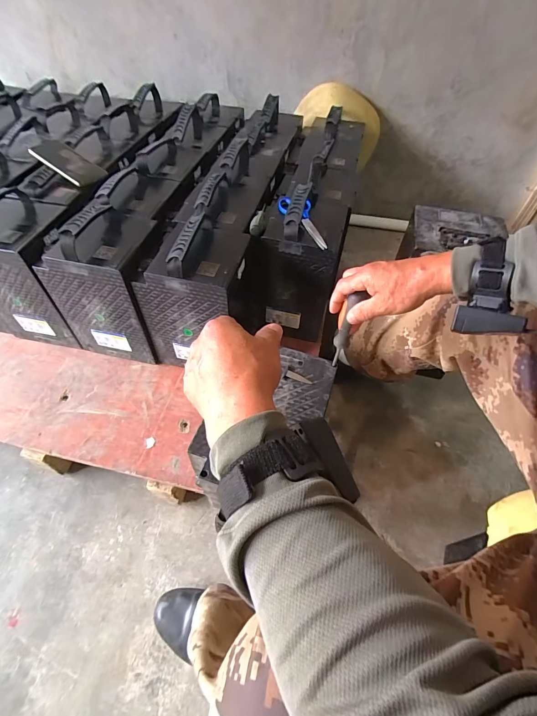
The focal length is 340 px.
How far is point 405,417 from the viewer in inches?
32.66

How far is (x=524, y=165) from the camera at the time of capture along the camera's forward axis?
3.457 feet

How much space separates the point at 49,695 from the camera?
0.531 meters

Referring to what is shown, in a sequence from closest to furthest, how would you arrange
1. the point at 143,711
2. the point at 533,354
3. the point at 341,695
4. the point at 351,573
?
the point at 341,695 < the point at 351,573 < the point at 533,354 < the point at 143,711

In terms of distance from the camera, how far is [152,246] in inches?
25.38

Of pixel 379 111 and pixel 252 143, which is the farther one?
pixel 379 111

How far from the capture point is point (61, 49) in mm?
1047

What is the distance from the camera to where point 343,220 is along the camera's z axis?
661mm

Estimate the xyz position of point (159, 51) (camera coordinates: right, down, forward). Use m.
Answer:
(-0.317, -0.894, 1.002)

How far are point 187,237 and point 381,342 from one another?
435 millimetres

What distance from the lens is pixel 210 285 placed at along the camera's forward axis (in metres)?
0.551

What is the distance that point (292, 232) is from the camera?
0.623 meters

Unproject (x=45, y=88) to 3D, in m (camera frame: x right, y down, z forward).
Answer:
(-0.670, -0.812, 1.035)

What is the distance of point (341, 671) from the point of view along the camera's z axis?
149mm

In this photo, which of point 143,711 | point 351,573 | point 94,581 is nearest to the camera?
point 351,573

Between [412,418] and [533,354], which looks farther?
[412,418]

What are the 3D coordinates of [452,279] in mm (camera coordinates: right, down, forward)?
(204, -87, 381)

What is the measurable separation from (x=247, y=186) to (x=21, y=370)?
2.074 ft

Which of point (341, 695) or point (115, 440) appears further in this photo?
point (115, 440)

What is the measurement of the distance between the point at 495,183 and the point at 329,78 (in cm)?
61.8

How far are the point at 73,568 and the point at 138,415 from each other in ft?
0.960

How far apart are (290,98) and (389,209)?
477 mm

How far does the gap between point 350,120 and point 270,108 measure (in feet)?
0.770
